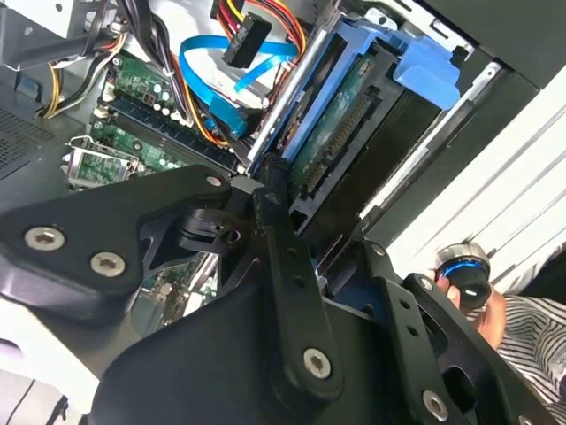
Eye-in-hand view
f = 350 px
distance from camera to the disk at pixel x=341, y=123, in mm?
~113 mm.

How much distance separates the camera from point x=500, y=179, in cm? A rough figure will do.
~38 cm.

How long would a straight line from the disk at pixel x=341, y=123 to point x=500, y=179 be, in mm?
~351 mm.

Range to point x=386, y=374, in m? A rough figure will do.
~0.07 m.

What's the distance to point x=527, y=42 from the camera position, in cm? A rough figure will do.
~16 cm.

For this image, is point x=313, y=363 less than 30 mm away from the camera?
No.

